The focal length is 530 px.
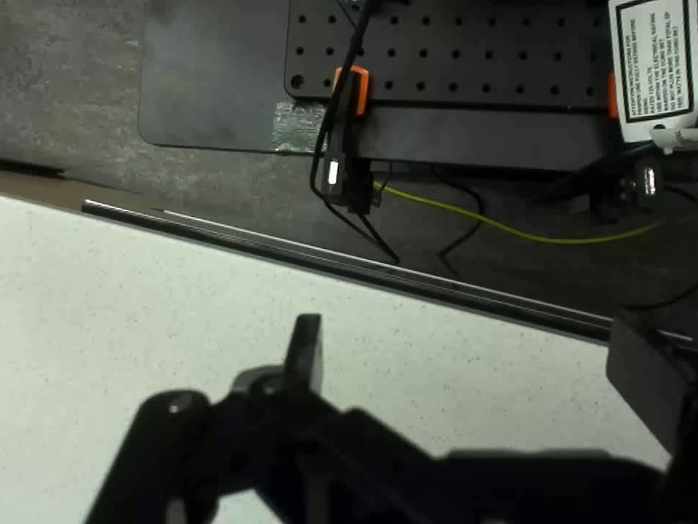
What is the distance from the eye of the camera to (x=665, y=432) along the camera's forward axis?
0.416ft

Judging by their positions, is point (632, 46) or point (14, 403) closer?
point (632, 46)

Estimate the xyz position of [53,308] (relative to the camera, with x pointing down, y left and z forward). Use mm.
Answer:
(40, 251, 458)

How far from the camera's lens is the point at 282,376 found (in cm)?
11.9

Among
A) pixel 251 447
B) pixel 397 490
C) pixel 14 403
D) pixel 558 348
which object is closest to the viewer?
pixel 397 490

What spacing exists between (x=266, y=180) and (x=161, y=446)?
138.2 centimetres

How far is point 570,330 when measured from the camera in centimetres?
37.3

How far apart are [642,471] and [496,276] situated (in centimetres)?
126.0

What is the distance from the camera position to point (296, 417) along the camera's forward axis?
10.4 cm

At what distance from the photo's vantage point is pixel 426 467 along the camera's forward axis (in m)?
0.084

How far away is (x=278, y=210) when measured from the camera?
143.8 centimetres

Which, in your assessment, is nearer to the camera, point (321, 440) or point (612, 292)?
point (321, 440)

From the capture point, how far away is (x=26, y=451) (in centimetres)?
46.6

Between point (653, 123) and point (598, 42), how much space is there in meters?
0.097

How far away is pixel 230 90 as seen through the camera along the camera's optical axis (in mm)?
532

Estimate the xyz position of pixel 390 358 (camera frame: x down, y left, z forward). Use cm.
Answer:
(7.1, -3.0, 38.9)

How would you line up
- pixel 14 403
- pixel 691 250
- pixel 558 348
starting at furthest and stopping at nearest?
pixel 691 250
pixel 14 403
pixel 558 348

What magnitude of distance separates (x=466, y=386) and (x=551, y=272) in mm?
993

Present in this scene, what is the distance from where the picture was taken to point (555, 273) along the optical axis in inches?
50.32

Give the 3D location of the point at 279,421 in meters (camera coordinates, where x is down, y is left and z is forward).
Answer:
(0.031, 0.014, 0.104)

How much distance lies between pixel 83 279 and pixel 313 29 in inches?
11.94

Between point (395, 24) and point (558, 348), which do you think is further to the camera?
point (395, 24)
